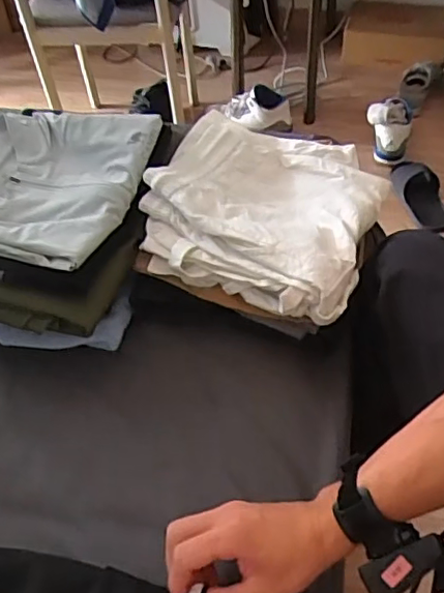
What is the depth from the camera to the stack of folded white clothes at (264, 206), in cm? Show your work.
Edges: (145, 172), (357, 245)
Actual size parallel to the image plane ≈ 28.1 cm
Apparent size = √((357 - 145)² + (245 - 172)²) = 224 px
Focal length ≈ 600 px
Depth = focal length × actual size / apparent size = 600 × 28.1 / 224 = 75.3 cm
